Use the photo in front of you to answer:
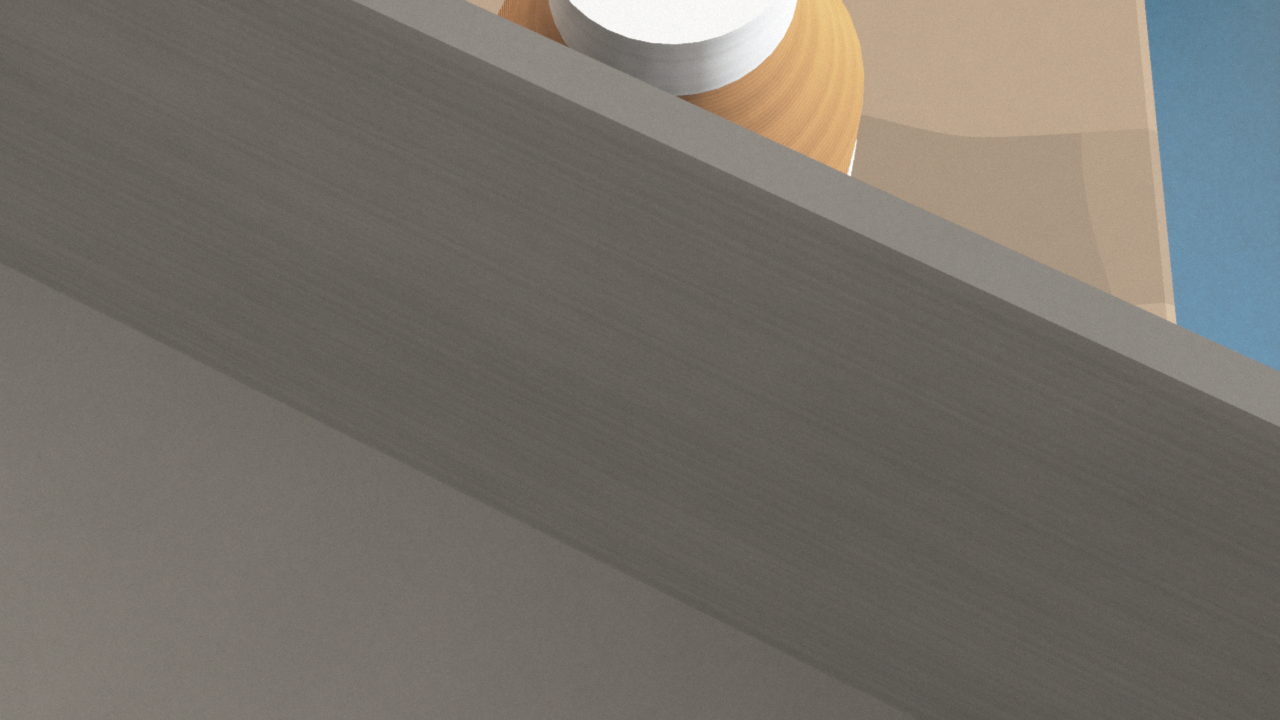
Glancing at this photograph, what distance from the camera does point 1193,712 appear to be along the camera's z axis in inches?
10.49

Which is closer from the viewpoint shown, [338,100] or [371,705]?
[338,100]

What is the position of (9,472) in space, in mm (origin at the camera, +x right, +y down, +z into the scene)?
(-102, 18, 357)

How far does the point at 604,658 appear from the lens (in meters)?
0.346

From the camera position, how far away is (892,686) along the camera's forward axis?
0.330 metres

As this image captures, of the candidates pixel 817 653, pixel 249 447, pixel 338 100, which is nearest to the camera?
pixel 338 100

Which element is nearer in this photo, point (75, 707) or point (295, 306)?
point (295, 306)

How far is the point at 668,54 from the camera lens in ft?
0.820

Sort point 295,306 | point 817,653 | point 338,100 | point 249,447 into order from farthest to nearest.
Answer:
point 249,447, point 817,653, point 295,306, point 338,100

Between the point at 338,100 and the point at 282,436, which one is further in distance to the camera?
the point at 282,436

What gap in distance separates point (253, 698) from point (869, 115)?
0.142 m

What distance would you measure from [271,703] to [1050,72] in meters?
0.169

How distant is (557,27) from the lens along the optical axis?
26.2 centimetres

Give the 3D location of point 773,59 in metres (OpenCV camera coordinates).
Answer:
(0.016, -0.036, 0.265)

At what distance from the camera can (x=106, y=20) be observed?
234 mm

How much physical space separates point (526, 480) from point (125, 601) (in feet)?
0.235

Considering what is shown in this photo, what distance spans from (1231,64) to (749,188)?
3.085ft

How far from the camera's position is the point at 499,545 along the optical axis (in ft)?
1.154

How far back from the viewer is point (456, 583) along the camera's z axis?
13.78 inches

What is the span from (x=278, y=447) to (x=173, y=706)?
0.044 metres

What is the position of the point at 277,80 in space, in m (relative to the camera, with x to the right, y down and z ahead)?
(-0.037, -0.028, 0.225)

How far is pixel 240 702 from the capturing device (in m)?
0.344

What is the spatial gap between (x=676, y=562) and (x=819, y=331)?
118 millimetres
